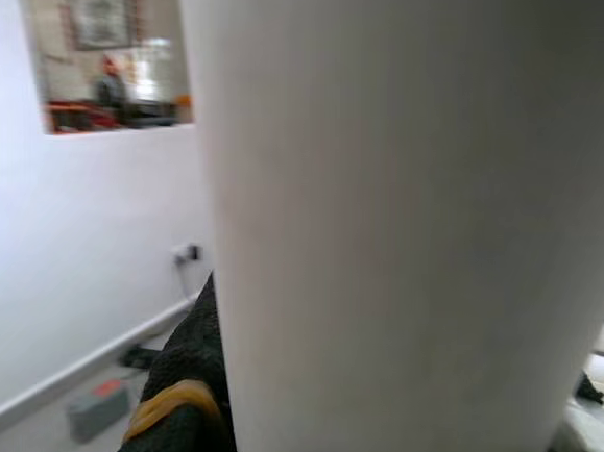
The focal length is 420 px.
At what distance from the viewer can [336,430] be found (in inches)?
2.37

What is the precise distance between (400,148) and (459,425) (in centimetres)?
4.0

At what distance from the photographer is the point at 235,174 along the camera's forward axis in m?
0.054

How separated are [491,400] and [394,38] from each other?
48mm

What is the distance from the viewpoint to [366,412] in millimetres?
58

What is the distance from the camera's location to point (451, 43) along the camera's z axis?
41 mm

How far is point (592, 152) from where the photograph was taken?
43mm

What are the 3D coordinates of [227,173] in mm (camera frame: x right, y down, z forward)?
(-9, -7, 54)

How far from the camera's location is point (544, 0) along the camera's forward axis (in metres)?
0.040

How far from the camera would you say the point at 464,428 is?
5.8 centimetres

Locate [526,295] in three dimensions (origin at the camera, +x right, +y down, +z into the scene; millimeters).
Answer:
(27, 8, 50)

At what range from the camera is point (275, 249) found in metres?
0.054

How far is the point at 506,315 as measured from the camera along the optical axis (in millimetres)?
51

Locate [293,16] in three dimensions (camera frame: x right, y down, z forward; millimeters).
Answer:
(-1, -22, 44)

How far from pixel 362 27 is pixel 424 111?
1.0 cm

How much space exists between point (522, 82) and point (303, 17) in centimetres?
2.3

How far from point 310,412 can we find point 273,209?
0.098 feet

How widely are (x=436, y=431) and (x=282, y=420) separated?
0.072ft
